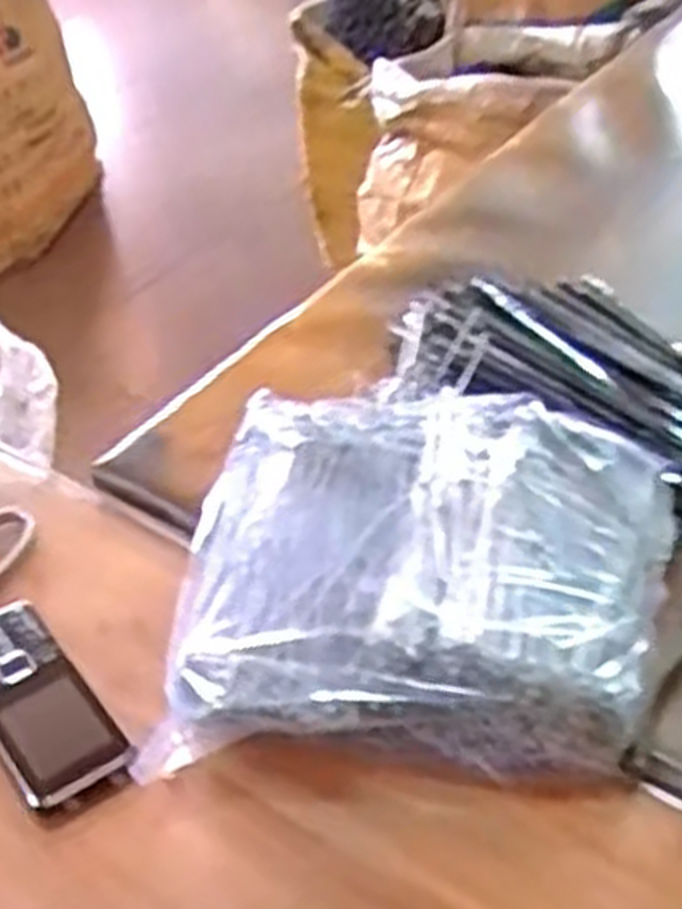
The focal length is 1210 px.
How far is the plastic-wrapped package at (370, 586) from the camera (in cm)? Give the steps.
Opposite edges: (182, 586), (663, 586)
Real span ≈ 23.6 cm
Span in pixels = 663 − 182 = 481 px
Depth = focal length × real span / span in pixels = 1210 × 23.6 / 481 = 59.4 cm
